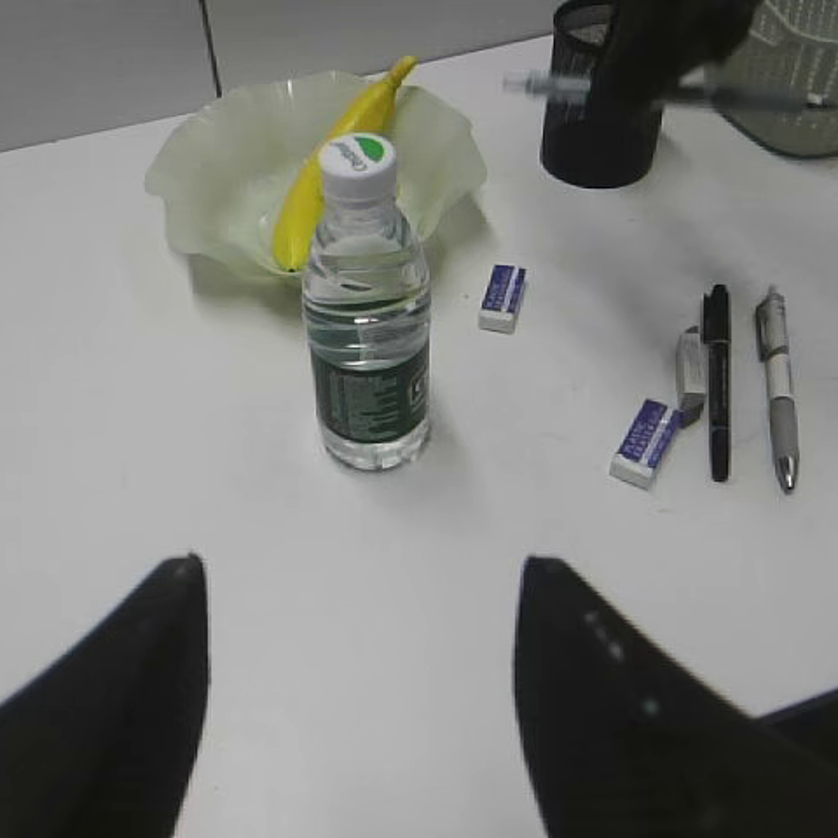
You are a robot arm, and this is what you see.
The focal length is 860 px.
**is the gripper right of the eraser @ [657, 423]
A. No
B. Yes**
A

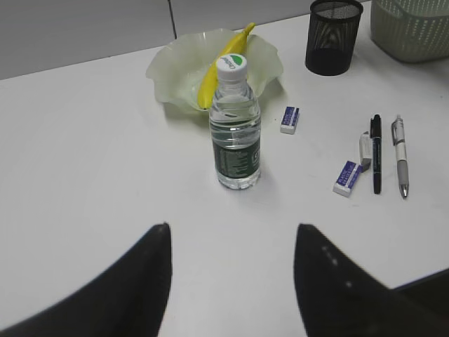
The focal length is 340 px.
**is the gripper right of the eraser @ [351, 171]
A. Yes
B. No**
B

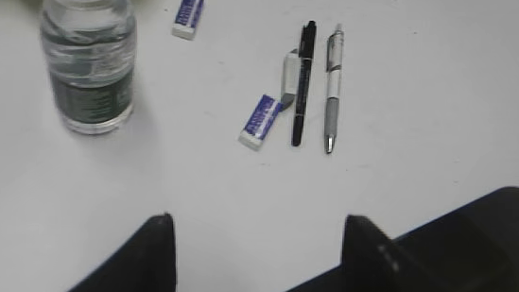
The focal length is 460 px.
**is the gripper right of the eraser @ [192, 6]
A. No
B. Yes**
B

